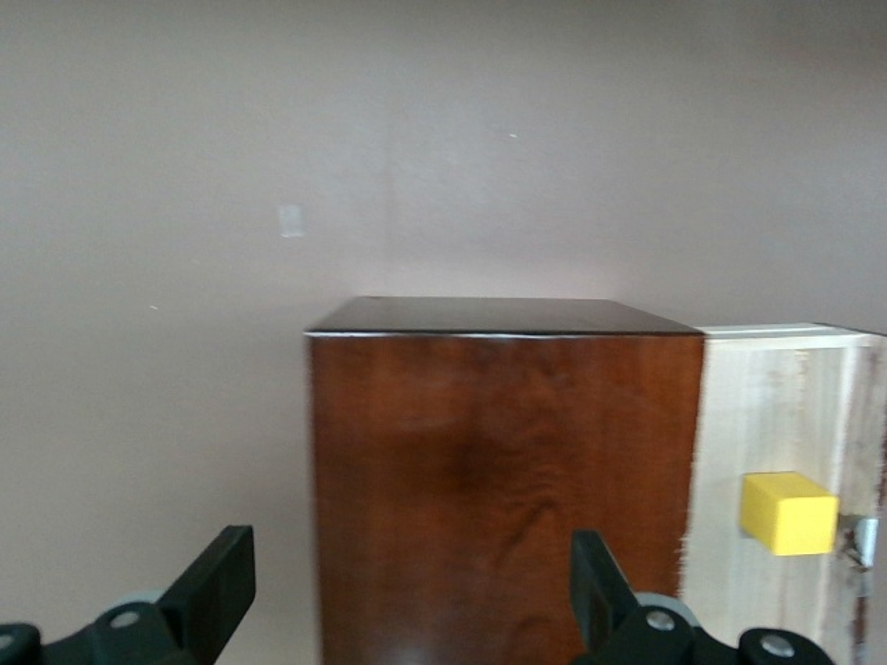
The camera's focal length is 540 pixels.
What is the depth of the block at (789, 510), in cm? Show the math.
Physical size ≈ 7.0 cm
Endpoints: (789, 471), (789, 556)
Size in the image = 556 − 471 = 85 px
Distance = focal length × physical size / size in the image = 540 × 7.0 / 85 = 44.5 cm
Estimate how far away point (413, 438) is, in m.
0.347
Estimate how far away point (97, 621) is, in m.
0.105
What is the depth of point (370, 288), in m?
0.538
